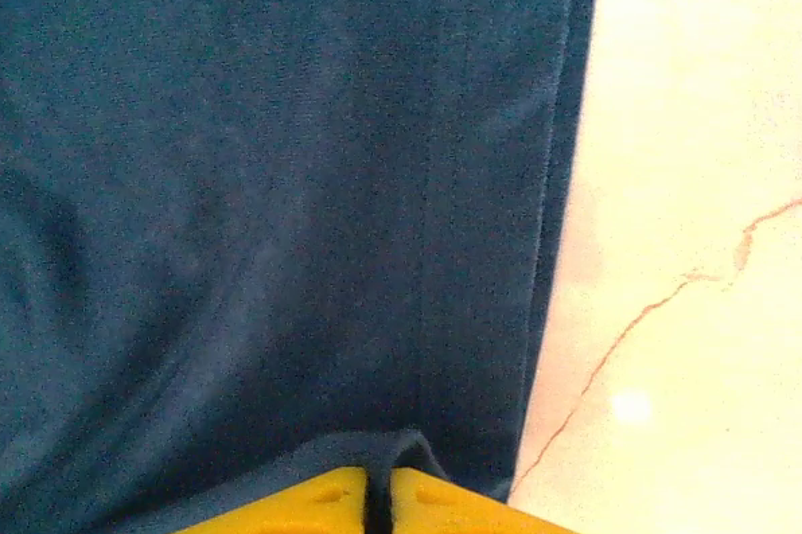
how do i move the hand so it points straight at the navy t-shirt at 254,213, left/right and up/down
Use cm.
3.0cm to the left and 3.5cm up, roughly.
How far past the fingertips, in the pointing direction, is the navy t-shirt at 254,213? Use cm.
5.2cm along the approach axis.
